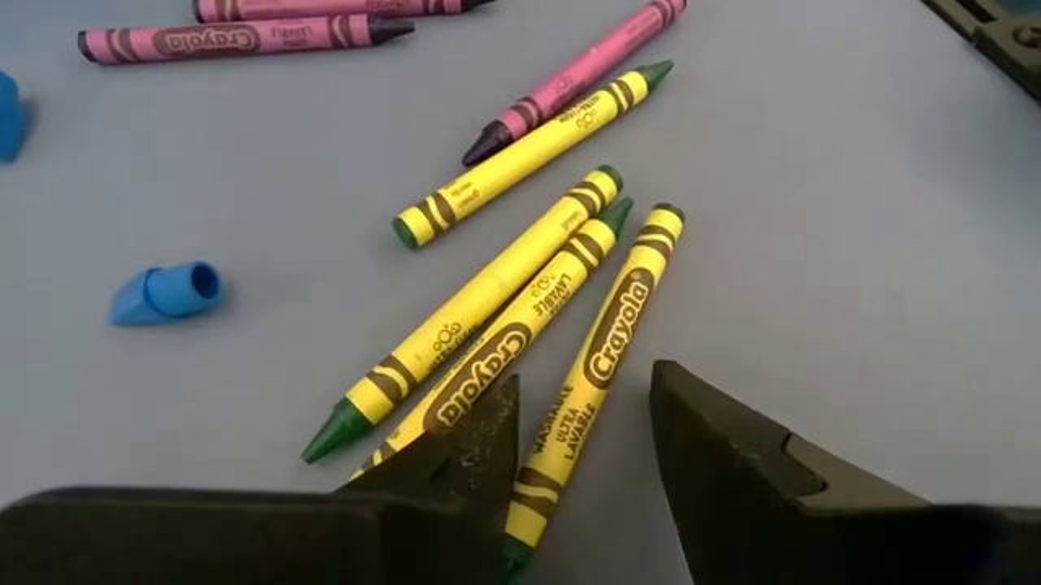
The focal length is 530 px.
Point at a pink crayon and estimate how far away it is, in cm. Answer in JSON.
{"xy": [200, 41], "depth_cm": 14.4}
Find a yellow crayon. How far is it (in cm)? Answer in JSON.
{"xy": [461, 197], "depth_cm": 12.0}
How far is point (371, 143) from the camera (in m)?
0.135
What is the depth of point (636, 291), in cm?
11.1
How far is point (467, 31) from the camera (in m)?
0.154
